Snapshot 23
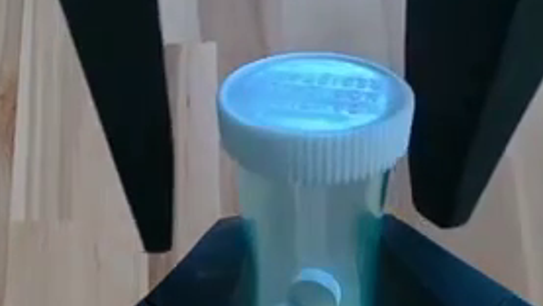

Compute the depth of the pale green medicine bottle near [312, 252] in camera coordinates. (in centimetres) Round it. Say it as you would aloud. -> nine centimetres
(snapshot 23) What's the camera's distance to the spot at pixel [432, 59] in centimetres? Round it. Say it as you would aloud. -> ten centimetres
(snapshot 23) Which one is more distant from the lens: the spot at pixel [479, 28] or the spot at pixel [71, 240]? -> the spot at pixel [71, 240]
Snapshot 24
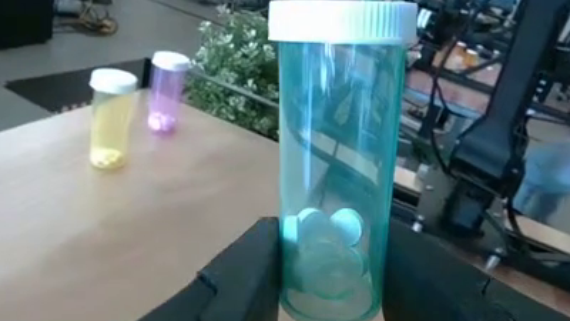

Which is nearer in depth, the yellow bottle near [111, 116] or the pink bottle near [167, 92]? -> the yellow bottle
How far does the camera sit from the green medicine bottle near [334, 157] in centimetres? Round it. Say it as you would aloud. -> nine centimetres
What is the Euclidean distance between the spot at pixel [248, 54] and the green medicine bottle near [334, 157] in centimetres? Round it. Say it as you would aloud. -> forty-six centimetres
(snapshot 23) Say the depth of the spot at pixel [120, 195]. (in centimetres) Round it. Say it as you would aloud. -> thirty-nine centimetres
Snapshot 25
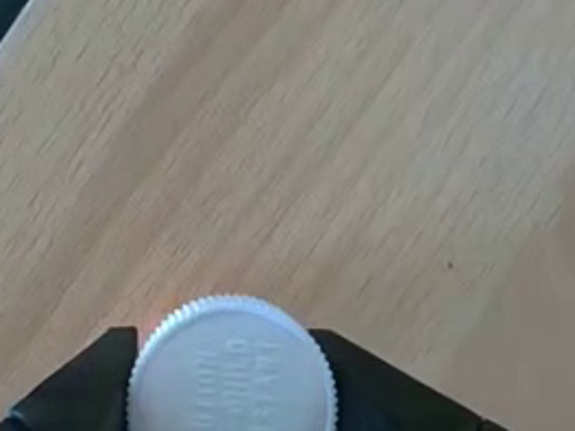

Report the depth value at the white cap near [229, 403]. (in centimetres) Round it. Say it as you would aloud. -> eight centimetres
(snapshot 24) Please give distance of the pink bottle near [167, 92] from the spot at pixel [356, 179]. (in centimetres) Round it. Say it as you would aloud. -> thirty centimetres
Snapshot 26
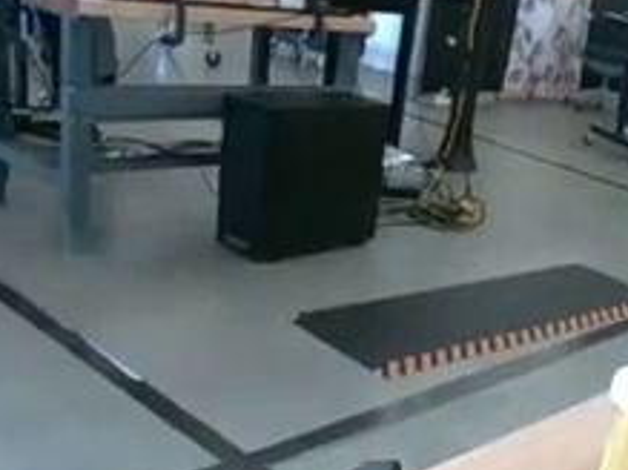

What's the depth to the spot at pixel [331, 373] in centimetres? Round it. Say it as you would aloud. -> two hundred sixty-five centimetres
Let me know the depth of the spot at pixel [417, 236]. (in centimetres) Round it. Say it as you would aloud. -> three hundred ninety-one centimetres
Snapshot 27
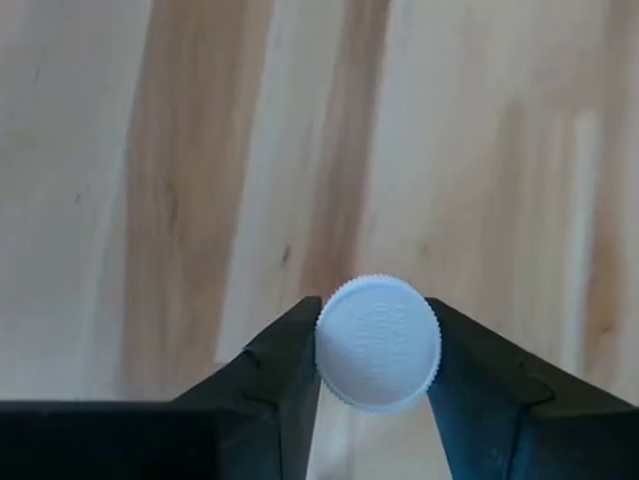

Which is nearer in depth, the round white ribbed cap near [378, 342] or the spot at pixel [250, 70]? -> the round white ribbed cap near [378, 342]
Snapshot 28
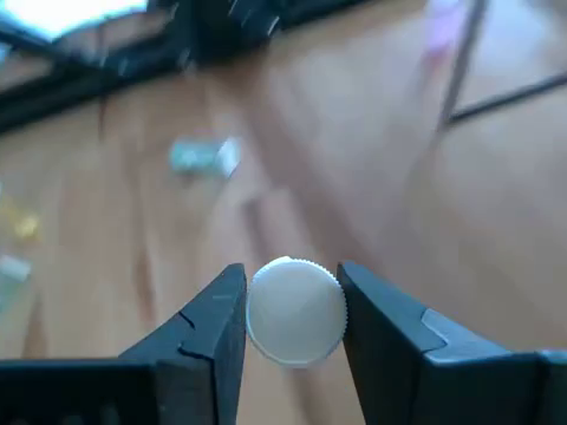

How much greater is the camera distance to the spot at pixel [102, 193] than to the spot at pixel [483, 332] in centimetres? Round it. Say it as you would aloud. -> twelve centimetres
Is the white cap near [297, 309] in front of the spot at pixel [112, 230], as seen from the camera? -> yes
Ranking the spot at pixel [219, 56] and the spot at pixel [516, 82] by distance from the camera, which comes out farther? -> the spot at pixel [219, 56]
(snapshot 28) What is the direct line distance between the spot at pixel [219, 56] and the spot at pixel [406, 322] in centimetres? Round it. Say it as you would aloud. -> forty-five centimetres
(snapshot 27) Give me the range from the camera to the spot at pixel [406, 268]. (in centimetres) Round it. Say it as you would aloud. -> fifteen centimetres
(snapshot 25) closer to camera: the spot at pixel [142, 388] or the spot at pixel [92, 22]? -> the spot at pixel [142, 388]
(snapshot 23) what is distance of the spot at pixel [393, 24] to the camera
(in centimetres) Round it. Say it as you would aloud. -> forty-one centimetres
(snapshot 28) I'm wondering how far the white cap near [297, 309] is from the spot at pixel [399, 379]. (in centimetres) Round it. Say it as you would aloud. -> three centimetres
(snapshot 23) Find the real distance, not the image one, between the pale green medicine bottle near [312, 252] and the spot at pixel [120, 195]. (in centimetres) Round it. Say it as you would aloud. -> thirty-two centimetres
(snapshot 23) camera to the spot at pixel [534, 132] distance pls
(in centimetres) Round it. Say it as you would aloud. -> thirty-eight centimetres
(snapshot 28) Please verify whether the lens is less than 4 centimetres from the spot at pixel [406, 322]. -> no
